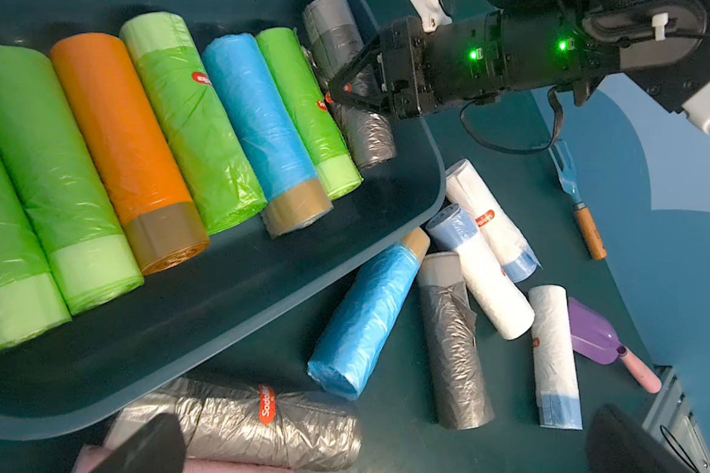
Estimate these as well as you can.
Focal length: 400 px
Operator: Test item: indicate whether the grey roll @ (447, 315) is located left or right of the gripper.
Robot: Right
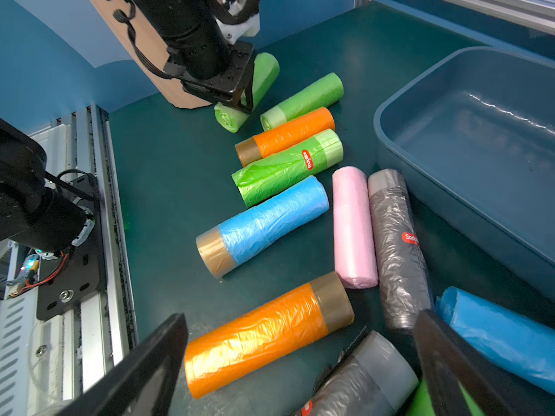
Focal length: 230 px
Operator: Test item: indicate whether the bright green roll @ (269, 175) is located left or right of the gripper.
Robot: Left
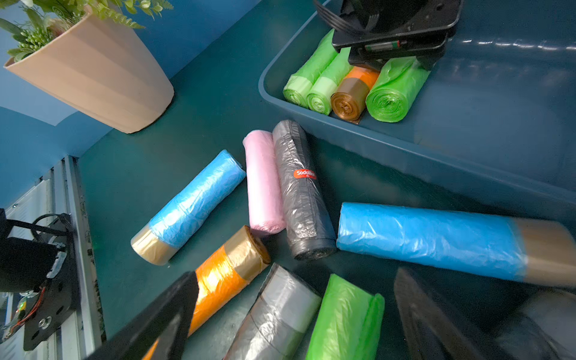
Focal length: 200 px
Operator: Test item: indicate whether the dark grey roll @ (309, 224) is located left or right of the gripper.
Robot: Right
